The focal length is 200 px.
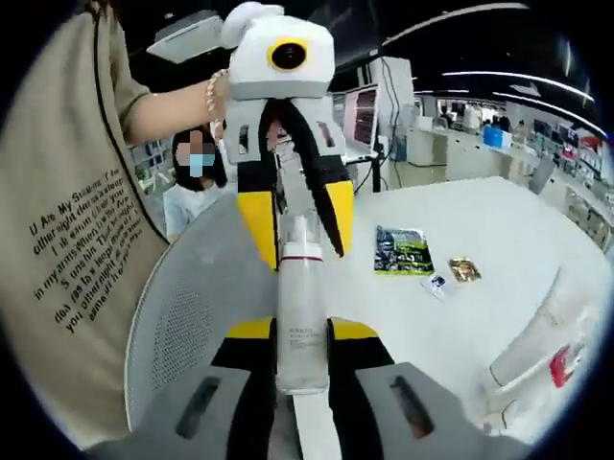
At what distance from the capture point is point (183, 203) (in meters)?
0.727

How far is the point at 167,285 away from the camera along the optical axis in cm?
19.2

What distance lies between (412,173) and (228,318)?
341.0 cm

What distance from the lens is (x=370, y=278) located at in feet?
1.108

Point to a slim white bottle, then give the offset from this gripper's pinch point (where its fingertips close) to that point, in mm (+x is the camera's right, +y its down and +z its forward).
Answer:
(301, 321), offset (-13, -7, -30)

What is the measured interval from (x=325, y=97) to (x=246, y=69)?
70 millimetres

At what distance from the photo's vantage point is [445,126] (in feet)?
9.771

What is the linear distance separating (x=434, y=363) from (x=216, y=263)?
0.335 metres

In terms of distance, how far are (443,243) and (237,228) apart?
434mm

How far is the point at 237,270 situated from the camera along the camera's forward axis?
0.990 feet

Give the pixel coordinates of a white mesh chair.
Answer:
[182,316]

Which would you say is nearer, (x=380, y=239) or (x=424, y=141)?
(x=380, y=239)

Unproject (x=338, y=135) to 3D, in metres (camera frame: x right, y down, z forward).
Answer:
(0.025, -0.071, 0.139)

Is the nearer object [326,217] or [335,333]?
[335,333]

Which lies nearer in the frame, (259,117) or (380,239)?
(259,117)

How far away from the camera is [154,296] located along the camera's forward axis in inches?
6.69

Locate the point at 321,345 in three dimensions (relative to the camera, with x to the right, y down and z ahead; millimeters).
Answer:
(9, 61, 93)

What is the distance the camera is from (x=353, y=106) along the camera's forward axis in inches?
26.59

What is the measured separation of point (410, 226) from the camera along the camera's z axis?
1.484 ft
